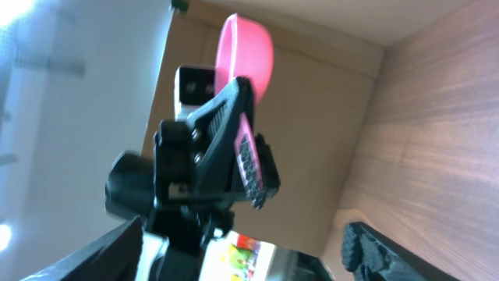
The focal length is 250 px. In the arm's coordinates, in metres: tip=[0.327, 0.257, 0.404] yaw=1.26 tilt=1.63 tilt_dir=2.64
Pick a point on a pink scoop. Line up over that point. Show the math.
Pink scoop: pixel (245, 51)
Where the gripper would land: right of the picture
Offset right in the picture ~ 0.071 m (measured parallel to the ground, though from here the point appears left of the landing spot)
Offset up in the picture ~ 0.096 m
Picture right, in the arm's axes = (cos(yaw), sin(yaw)) = (cos(1.26), sin(1.26)) = (0.306, 0.952)
Picture up, in the arm's axes = (-sin(yaw), cos(yaw)) = (-0.952, 0.306)
Move = offset right * picture right + offset up * picture up = 0.071 * (0.306, 0.952) + 0.096 * (-0.952, 0.306) = (-0.070, 0.097) m
Goal = tip + move = (0.327, 0.257) + (-0.070, 0.097) = (0.257, 0.354) m
Distance to move = sqrt((-0.070)**2 + 0.097**2) = 0.120 m
Lined up already (within 0.02 m)? 0.120 >= 0.02, so no
